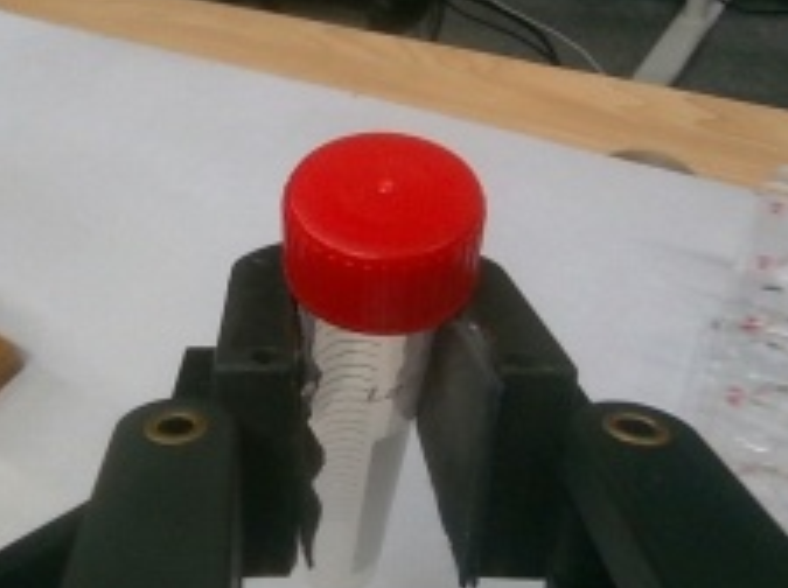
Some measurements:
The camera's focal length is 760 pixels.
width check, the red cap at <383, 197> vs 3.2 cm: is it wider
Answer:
no
